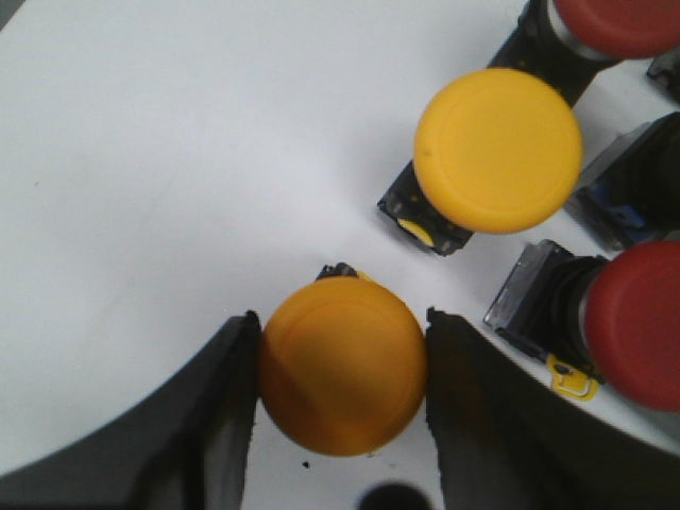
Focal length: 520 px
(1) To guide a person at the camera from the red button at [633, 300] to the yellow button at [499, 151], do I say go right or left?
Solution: left
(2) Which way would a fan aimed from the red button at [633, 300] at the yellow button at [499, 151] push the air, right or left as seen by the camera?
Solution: left
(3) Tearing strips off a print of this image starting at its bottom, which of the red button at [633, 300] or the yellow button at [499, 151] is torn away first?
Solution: the red button
